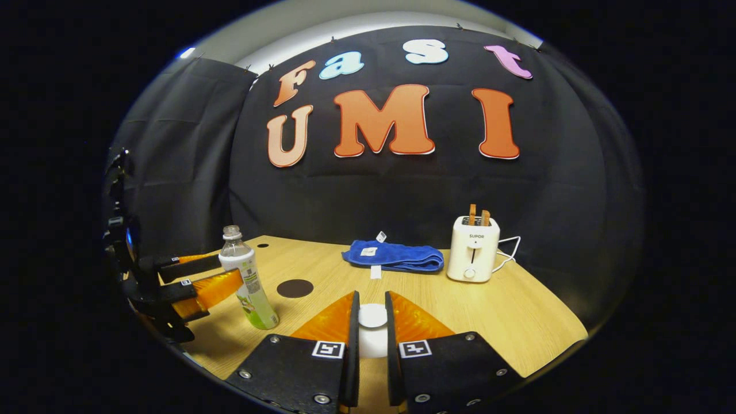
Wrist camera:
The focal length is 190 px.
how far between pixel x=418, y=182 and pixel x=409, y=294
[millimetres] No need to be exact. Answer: roughly 406 mm
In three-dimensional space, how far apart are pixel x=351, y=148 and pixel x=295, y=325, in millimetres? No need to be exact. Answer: roughly 653 mm
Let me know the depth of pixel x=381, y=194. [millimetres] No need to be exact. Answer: roughly 663 mm
